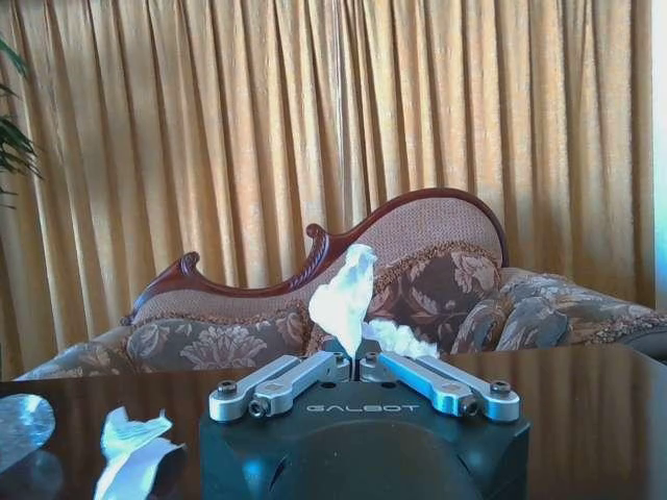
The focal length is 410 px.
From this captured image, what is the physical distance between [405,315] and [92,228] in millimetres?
1910

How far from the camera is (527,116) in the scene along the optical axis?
221.9cm

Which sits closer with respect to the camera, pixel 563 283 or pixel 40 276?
pixel 563 283

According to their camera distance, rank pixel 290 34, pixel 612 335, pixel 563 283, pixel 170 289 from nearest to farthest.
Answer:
pixel 612 335 → pixel 563 283 → pixel 170 289 → pixel 290 34

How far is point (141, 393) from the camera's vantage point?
21.36 inches

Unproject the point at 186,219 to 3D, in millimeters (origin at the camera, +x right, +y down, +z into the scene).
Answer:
(-822, -192, 2338)

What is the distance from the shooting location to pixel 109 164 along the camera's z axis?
2313 millimetres

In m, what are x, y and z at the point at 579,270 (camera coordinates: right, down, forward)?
(1.403, 0.099, 2.271)

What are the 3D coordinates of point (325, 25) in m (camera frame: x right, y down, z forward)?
(-0.020, -1.224, 2.184)

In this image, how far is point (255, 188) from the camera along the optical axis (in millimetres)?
2278

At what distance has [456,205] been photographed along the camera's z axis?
1.71 meters

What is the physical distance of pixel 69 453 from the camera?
41.2cm

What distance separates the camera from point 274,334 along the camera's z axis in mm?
1544

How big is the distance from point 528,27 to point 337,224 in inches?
58.24

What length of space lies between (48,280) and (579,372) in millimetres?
2717

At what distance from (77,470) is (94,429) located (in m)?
0.08

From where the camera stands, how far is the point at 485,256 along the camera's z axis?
4.900 ft

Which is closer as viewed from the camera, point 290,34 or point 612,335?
point 612,335

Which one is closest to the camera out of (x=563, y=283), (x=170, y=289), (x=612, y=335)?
(x=612, y=335)

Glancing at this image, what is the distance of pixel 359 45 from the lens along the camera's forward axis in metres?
2.21

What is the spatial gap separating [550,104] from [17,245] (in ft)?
10.28

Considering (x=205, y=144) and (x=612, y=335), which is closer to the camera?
(x=612, y=335)

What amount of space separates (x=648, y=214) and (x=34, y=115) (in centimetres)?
343.6
